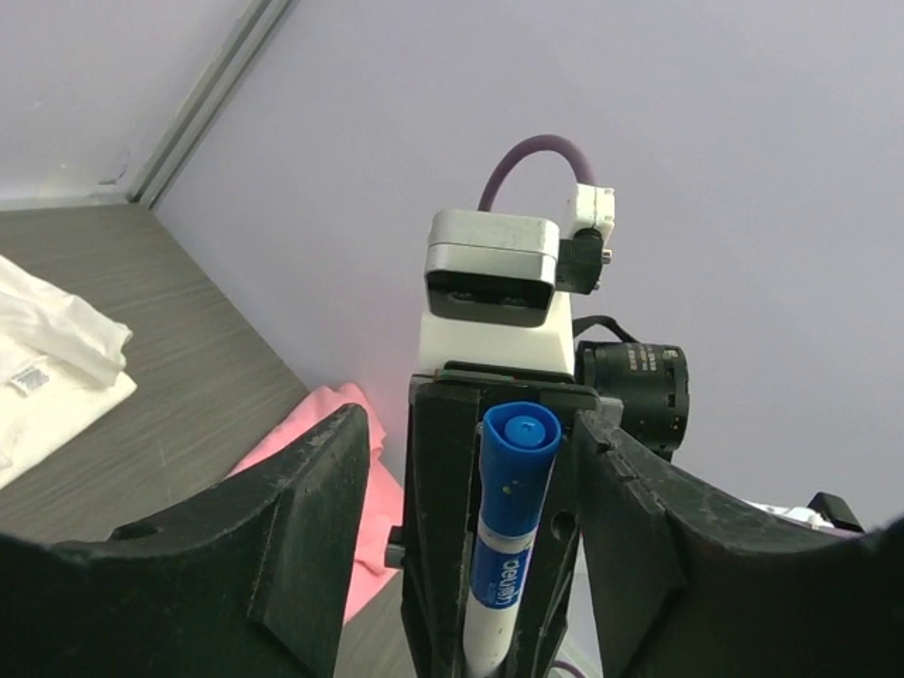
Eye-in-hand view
Input: gap between jaw tips and the blue-ended pen?
a. 4 cm
b. 2 cm
Output: b. 2 cm
